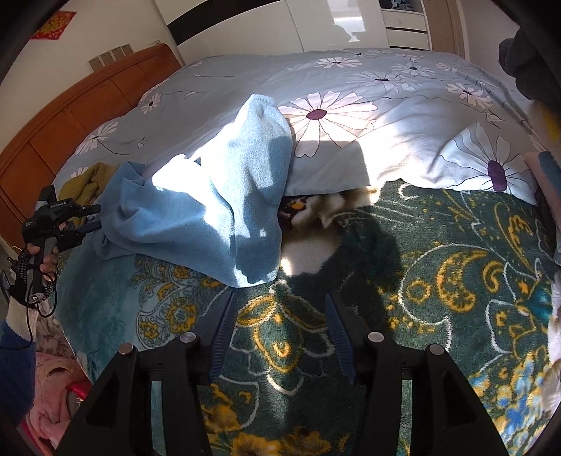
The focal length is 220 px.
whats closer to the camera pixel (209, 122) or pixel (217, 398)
pixel (217, 398)
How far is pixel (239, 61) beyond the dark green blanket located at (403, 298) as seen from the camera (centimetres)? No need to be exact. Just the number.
87
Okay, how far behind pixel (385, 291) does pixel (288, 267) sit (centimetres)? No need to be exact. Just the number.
4
